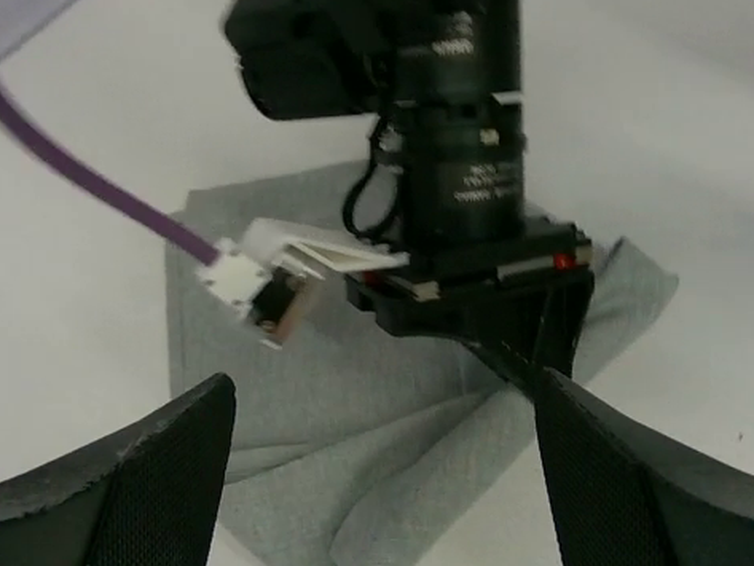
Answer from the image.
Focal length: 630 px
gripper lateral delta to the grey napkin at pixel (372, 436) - Left 0.6 cm
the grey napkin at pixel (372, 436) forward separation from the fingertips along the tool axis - 8.5 cm
